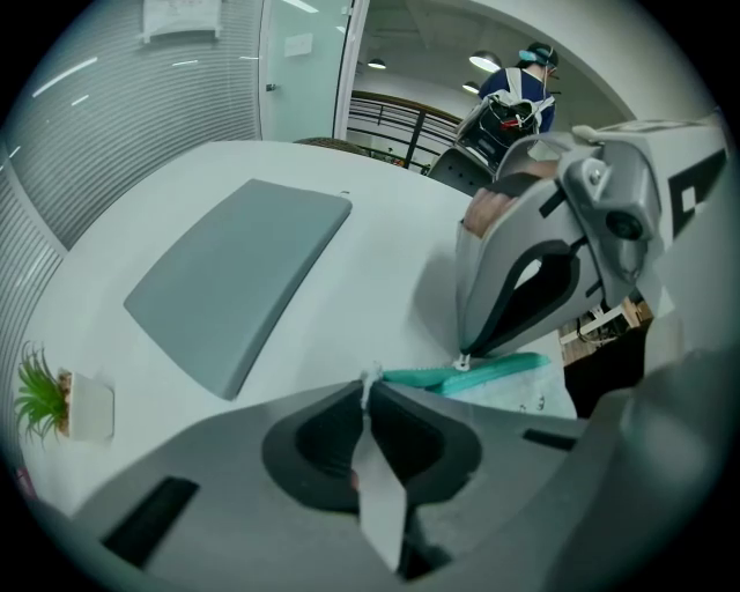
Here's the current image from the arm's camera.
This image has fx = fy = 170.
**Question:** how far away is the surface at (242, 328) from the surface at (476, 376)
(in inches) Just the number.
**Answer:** 6.6

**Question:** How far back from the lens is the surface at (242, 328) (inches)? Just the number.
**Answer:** 3.7

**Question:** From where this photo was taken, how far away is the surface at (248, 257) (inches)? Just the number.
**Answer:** 4.8

